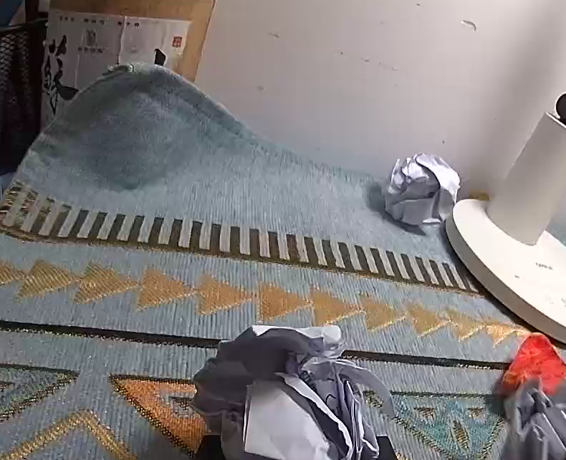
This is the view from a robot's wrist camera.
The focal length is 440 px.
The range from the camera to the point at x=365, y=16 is 0.28 m.
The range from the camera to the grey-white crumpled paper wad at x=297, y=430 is 0.09 m.
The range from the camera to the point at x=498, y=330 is 0.22 m.
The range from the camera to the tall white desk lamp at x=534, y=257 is 0.29 m.
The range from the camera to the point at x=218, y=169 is 0.27 m.
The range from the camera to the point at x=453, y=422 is 0.16 m.
